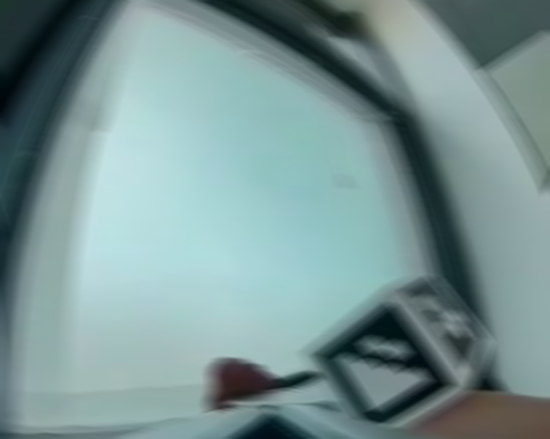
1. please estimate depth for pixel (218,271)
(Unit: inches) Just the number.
13.8
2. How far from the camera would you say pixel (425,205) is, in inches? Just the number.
29.1
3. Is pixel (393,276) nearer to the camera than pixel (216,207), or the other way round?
pixel (216,207)
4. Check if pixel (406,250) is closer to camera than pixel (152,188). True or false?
False.
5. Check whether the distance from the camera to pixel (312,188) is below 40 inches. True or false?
True.
